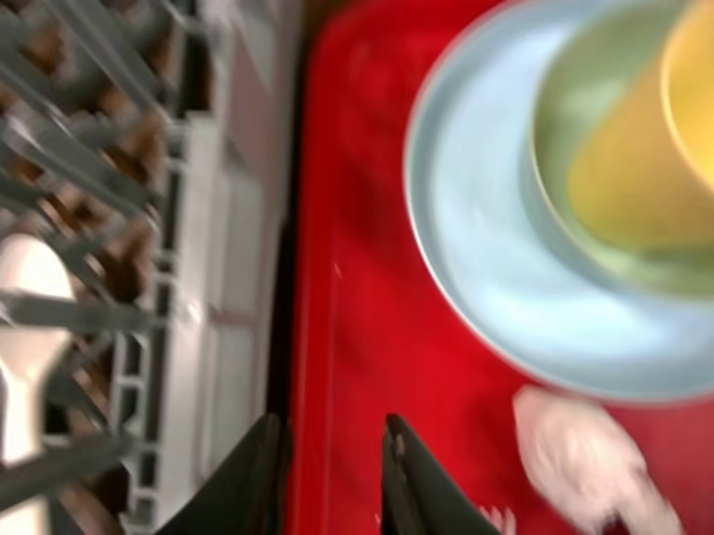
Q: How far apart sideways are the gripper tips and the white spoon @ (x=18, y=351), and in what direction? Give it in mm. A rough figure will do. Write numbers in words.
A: one hundred twenty-nine millimetres left
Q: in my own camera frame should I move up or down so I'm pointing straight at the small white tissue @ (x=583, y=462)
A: down
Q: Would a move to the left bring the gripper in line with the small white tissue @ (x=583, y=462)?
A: no
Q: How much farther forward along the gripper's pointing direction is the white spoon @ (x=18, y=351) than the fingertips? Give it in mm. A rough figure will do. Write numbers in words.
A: ninety millimetres
